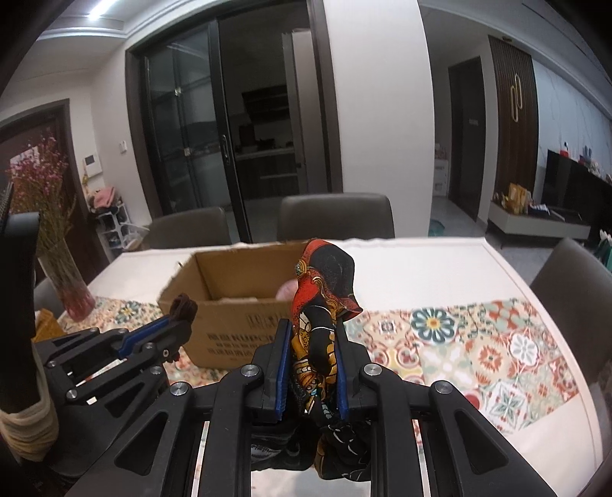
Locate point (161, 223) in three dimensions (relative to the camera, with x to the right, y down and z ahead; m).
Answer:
(-0.581, -0.158, 0.787)

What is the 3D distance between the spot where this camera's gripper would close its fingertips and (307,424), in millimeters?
58

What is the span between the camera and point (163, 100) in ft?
4.01

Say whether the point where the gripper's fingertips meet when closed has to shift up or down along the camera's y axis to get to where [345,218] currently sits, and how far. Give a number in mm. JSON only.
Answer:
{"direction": "up", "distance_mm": 180}

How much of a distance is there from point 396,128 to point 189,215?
47.46 inches

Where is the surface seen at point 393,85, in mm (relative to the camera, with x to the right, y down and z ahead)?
(481, -1029, 1010)

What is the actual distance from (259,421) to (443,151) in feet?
13.00

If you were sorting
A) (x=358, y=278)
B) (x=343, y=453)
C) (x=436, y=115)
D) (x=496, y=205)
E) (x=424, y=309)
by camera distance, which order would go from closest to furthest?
(x=343, y=453) < (x=424, y=309) < (x=358, y=278) < (x=496, y=205) < (x=436, y=115)

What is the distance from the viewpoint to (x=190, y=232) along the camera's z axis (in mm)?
787

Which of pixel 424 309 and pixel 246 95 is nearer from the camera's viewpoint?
pixel 424 309

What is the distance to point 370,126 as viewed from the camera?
3.867 feet

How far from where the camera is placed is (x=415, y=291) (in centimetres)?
47.3

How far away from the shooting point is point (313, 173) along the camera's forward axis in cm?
160.0

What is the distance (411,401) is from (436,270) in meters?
0.54

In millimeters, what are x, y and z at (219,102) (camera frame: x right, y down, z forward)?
(-605, -1079, 1229)

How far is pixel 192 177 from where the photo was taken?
1.56 m

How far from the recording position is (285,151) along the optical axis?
3.05 m

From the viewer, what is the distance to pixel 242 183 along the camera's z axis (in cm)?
345.4

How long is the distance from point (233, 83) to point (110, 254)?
2891 millimetres

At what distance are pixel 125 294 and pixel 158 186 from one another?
1.45 metres

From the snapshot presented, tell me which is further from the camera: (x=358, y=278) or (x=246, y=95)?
(x=246, y=95)

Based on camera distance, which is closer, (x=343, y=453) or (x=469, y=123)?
(x=343, y=453)

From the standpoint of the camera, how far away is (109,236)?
61.04 inches

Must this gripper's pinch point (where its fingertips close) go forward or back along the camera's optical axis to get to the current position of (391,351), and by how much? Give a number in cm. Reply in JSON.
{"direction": "forward", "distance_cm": 22.7}

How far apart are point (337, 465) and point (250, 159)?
3697 millimetres

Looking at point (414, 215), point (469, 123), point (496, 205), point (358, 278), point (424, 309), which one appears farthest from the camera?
point (469, 123)

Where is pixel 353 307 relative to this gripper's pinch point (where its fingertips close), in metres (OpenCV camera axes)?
(0.023, -0.011, 0.000)
